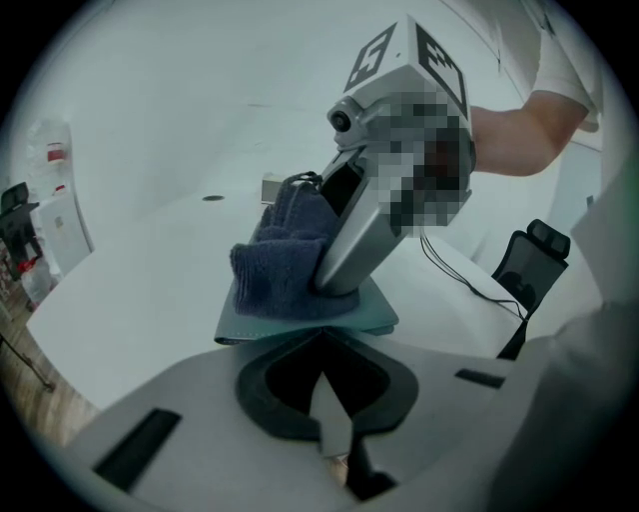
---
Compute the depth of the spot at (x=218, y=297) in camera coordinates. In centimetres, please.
about 12.5 centimeters
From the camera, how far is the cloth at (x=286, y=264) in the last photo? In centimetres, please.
about 9.1 centimeters
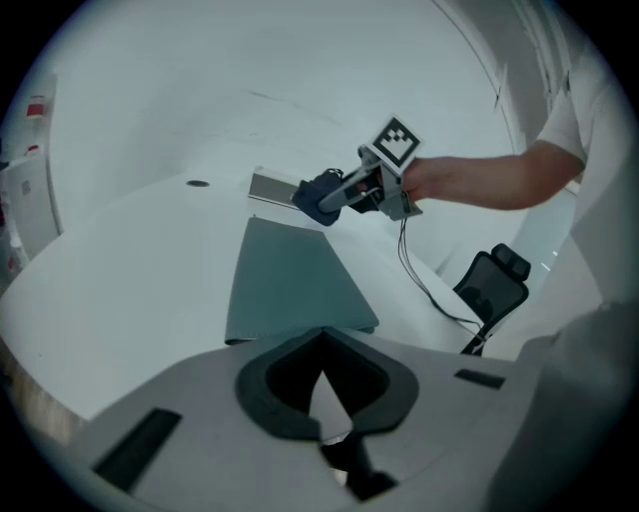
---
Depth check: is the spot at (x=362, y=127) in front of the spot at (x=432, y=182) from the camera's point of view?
no
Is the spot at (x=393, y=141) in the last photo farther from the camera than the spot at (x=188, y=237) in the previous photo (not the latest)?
no
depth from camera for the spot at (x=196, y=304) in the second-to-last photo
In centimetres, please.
about 11.1 centimeters
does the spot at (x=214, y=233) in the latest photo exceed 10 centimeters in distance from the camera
yes
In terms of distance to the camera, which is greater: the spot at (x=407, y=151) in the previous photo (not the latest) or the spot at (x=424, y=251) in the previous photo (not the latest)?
the spot at (x=424, y=251) in the previous photo (not the latest)
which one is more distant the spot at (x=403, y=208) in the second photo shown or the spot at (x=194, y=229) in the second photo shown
the spot at (x=403, y=208) in the second photo shown
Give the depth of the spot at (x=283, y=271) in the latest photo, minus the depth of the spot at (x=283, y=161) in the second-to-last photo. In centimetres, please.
-31.4 centimeters
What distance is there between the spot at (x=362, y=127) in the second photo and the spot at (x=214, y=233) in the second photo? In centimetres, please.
about 64.2 centimeters
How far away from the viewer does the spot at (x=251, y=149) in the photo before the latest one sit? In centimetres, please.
about 43.4 centimeters
